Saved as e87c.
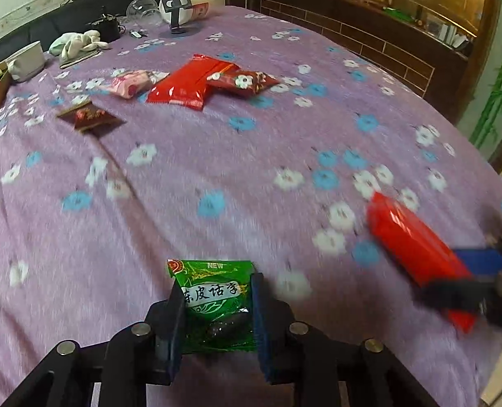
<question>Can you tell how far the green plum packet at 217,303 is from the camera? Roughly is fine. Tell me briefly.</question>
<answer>That's 0.10 m.</answer>
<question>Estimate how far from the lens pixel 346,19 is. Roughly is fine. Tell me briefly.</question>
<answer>0.75 m, roughly.</answer>
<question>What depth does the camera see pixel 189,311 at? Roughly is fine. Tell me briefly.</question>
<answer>Around 0.09 m.</answer>
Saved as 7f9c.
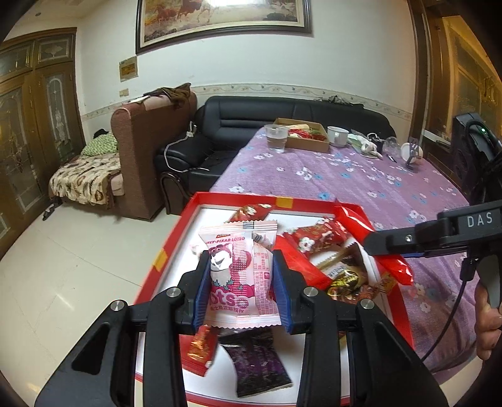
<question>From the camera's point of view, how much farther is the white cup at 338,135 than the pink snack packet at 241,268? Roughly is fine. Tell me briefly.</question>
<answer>Approximately 0.49 m.</answer>
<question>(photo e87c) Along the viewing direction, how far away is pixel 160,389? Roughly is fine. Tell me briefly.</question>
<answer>Somewhere near 0.09 m.</answer>
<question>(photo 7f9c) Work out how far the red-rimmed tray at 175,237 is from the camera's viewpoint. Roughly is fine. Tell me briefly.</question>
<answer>Close to 0.22 m.</answer>
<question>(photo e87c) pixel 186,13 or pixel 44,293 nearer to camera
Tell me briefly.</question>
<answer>Pretty sure it's pixel 44,293.</answer>
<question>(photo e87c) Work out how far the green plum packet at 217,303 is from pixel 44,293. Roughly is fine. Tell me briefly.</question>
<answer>It's about 0.11 m.</answer>
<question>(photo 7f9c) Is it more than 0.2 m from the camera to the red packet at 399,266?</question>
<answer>nope</answer>
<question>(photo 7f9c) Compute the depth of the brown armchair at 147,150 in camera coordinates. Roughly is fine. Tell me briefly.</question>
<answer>Maybe 1.18 m.</answer>
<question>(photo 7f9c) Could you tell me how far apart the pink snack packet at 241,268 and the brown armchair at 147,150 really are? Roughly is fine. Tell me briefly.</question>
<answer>Roughly 1.32 m.</answer>
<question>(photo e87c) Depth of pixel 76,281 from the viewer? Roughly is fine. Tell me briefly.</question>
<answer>Looks like 0.12 m.</answer>
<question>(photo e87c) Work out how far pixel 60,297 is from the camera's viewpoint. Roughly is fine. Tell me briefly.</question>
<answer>Maybe 0.11 m.</answer>
